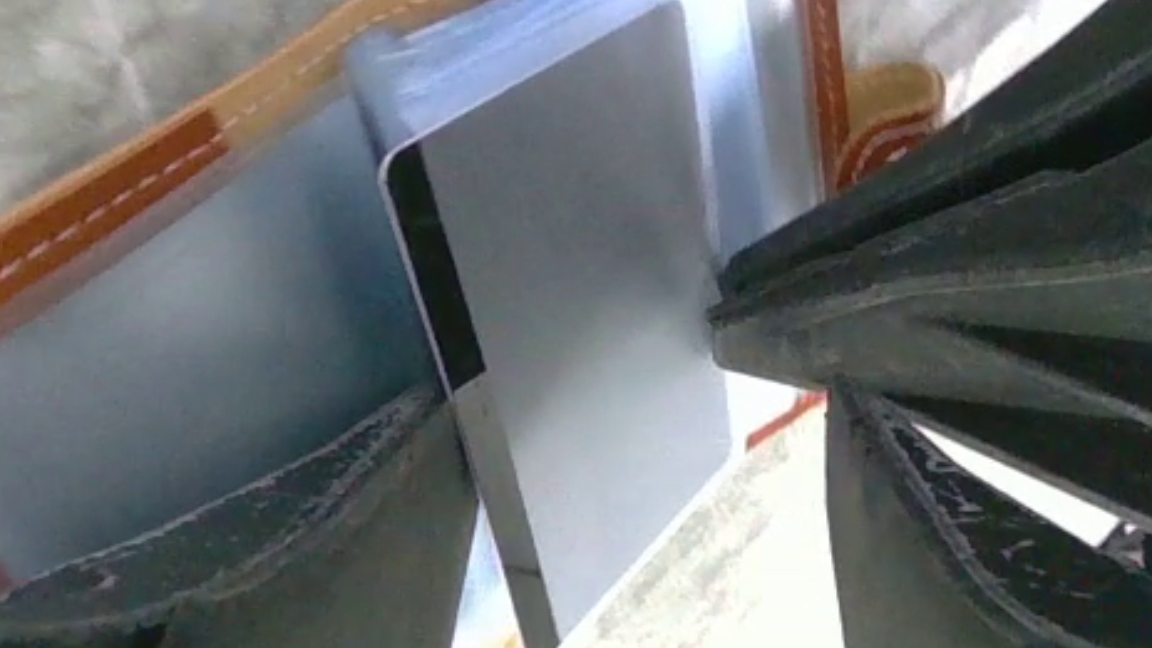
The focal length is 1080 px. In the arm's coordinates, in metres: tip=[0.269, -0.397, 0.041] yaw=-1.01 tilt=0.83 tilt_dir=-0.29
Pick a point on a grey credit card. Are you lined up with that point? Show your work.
Grey credit card: at (582, 311)
Spot straight below the gripper: (617, 368)
Error right in the picture ≈ -0.006 m
Error up in the picture ≈ 0.011 m
Picture right, in the arm's axes = (cos(yaw), sin(yaw)) = (cos(-1.01), sin(-1.01)) = (0.532, -0.847)
Picture up, in the arm's axes = (-sin(yaw), cos(yaw)) = (0.847, 0.532)
Move = error right × picture right + error up × picture up = -0.006 × (0.532, -0.847) + 0.011 × (0.847, 0.532) = (0.006, 0.011) m
Target = tip + move = (0.269, -0.397) + (0.006, 0.011) = (0.275, -0.386) m
Length of the move = √(0.006² + 0.011²) = 0.013 m
Lined up (within 0.02 m)? 0.013 < 0.02, so yes
